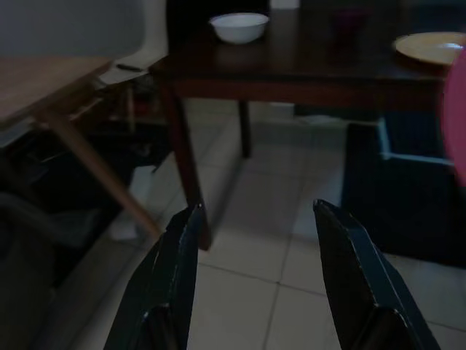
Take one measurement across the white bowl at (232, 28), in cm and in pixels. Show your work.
True size: about 13.1 cm
Edges: (214, 28), (264, 28)
Size in pixels = 264 - 214 = 50 px
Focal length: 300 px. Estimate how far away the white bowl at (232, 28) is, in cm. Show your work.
Distance = focal length * true size / size in pixels = 300 * 13.1 / 50 = 78.6 cm
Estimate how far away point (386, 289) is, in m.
0.07
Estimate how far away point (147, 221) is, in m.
0.87
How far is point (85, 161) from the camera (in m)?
0.74
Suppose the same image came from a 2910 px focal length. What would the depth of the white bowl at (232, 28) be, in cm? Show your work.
Distance = focal length * true size / size in pixels = 2910 * 13.1 / 50 = 762.4 cm
